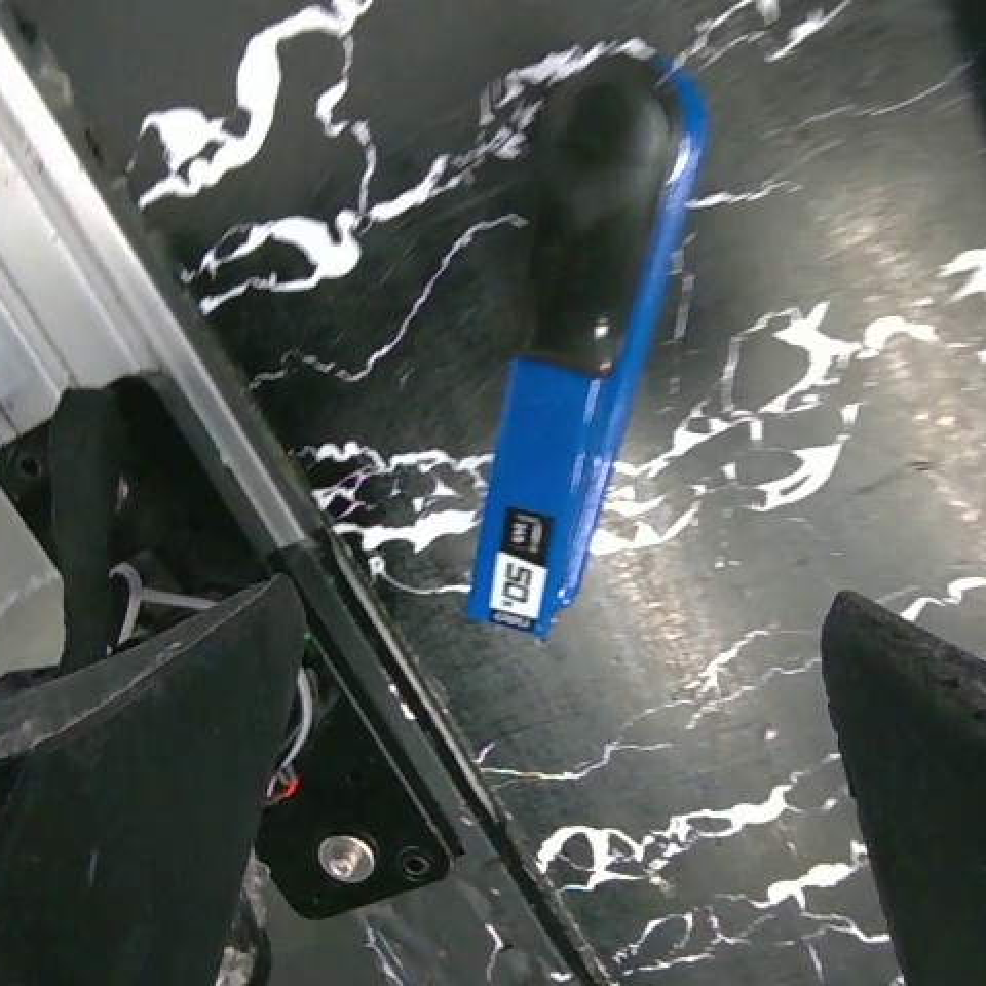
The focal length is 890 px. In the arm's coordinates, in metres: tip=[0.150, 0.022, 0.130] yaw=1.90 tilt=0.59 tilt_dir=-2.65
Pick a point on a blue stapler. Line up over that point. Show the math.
Blue stapler: pixel (617, 144)
Spot straight below the gripper: (590, 485)
Gap right in the picture ≈ 0.007 m
Gap up in the picture ≈ 0.078 m
Picture right, in the arm's axes = (cos(yaw), sin(yaw)) = (cos(1.90), sin(1.90)) = (-0.323, 0.946)
Picture up, in the arm's axes = (-sin(yaw), cos(yaw)) = (-0.946, -0.323)
Move = gap right · picture right + gap up · picture up = 0.007 · (-0.323, 0.946) + 0.078 · (-0.946, -0.323) = (-0.076, -0.019) m
New position = tip + move = (0.150, 0.022) + (-0.076, -0.019) = (0.074, 0.003) m
Distance to move = √((-0.076)² + (-0.019)²) = 0.078 m
Already lined up (within 0.02 m)? 0.078 ≥ 0.02, so no
